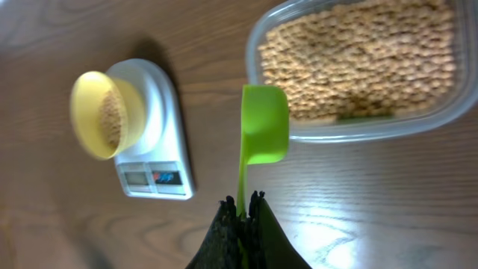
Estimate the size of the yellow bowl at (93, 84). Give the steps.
Actual size ≈ 11.5 cm
Edge pixels: (107, 76), (107, 158)
Size in the image = 158 - 76 = 82 px
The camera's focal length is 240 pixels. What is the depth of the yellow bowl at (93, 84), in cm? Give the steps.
Depth = focal length × actual size / size in the image = 240 × 11.5 / 82 = 33.7 cm
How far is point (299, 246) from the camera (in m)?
0.304
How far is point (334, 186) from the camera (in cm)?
27.2
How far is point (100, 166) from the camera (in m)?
0.491
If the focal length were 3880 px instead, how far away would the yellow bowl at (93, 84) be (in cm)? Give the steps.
Depth = focal length × actual size / size in the image = 3880 × 11.5 / 82 = 544.1 cm
